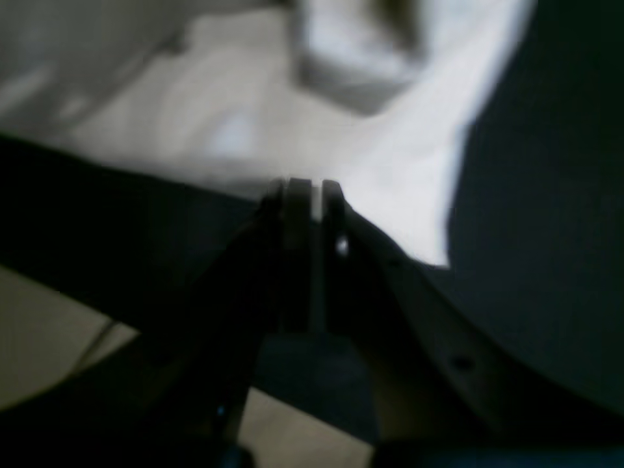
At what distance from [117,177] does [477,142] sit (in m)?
0.176

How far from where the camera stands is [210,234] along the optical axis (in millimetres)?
183

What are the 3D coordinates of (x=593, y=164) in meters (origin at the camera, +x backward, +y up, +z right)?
(-0.166, 0.033, 0.132)

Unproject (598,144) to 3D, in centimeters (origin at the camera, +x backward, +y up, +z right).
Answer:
(-16.4, 4.1, 13.2)

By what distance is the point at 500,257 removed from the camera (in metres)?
0.178

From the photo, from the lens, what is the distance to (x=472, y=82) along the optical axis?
0.524ft

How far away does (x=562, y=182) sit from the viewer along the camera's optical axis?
0.554 ft

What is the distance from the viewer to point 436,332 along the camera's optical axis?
61 mm

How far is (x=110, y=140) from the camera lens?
0.173 metres

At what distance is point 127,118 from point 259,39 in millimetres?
73

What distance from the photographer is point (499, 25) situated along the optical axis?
0.154 meters

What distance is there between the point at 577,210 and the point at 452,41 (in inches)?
3.91

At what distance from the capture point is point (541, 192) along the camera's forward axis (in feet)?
0.559

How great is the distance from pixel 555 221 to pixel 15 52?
0.270 metres

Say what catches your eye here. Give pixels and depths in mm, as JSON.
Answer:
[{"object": "T-shirt", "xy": [257, 130], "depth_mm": 168}]
